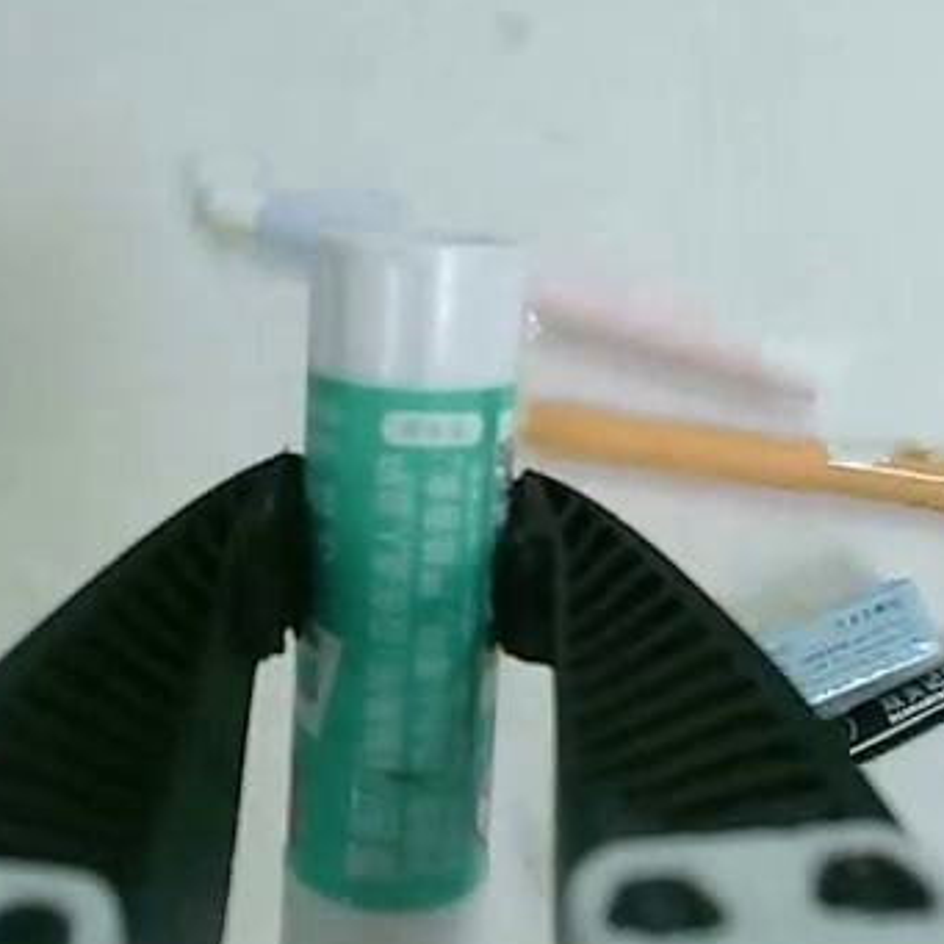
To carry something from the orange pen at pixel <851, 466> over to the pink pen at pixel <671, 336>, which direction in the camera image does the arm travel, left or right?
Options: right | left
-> left
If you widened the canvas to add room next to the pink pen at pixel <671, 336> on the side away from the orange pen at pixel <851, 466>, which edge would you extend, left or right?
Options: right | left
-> left
